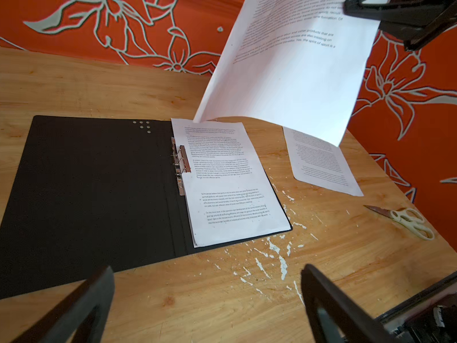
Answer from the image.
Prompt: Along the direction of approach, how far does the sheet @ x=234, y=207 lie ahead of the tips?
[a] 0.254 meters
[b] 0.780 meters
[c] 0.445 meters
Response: [a]

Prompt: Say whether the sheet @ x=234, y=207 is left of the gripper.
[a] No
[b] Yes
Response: [a]

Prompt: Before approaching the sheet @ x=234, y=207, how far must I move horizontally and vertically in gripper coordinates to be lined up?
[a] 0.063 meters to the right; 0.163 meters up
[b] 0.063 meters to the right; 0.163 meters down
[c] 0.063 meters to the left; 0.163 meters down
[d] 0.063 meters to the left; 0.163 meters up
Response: [b]

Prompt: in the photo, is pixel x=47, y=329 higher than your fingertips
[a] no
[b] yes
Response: [a]

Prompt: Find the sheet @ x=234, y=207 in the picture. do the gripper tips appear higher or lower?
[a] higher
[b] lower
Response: [b]

